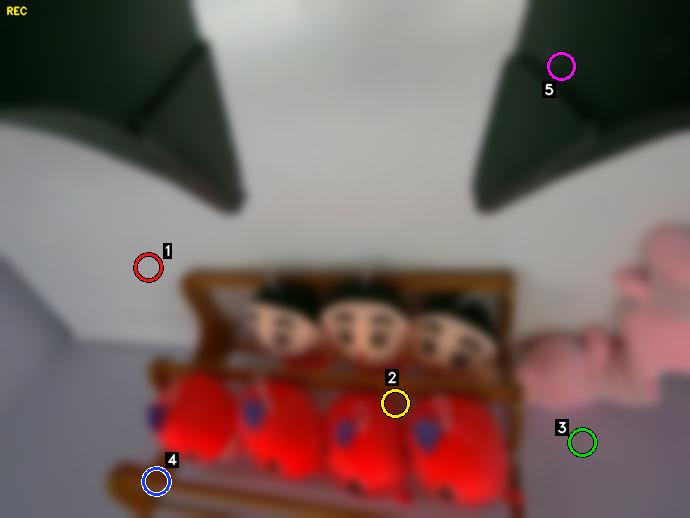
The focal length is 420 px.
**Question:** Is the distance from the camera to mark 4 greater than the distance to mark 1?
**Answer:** No.

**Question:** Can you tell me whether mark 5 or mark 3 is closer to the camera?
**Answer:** Mark 5.

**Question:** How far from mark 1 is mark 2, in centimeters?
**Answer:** 45.6 centimeters.

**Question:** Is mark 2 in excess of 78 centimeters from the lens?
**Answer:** No.

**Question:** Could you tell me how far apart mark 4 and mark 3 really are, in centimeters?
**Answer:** 56.1 centimeters.

